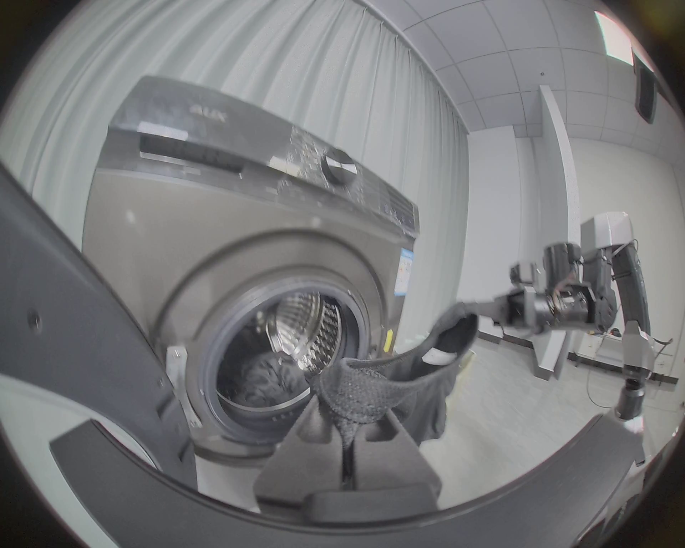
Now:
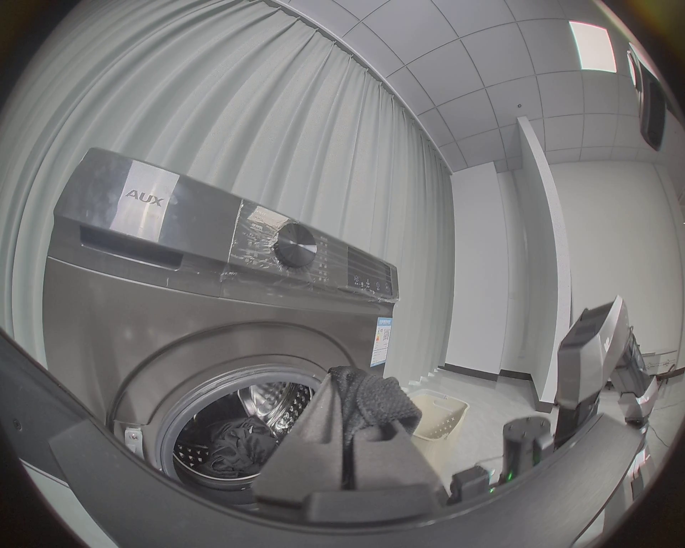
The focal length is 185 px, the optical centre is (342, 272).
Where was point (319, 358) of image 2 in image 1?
[354, 277]
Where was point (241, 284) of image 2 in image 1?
[294, 194]
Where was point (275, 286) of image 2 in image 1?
[322, 200]
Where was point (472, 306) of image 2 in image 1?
[481, 268]
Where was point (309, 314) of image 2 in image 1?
[348, 231]
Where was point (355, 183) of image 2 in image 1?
[371, 134]
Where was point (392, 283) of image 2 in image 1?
[414, 219]
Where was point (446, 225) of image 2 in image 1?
[461, 184]
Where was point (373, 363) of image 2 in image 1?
[396, 292]
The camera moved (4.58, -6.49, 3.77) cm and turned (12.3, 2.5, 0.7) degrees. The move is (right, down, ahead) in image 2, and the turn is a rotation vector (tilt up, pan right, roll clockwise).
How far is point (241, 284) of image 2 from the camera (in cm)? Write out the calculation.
Match in image 1: (294, 194)
Lens distortion: too large to triangulate
Depth by eye ≈ 20.1 cm
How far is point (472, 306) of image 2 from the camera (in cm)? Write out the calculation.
Match in image 1: (481, 268)
Lens distortion: too large to triangulate
Depth by eye ≈ 199.8 cm
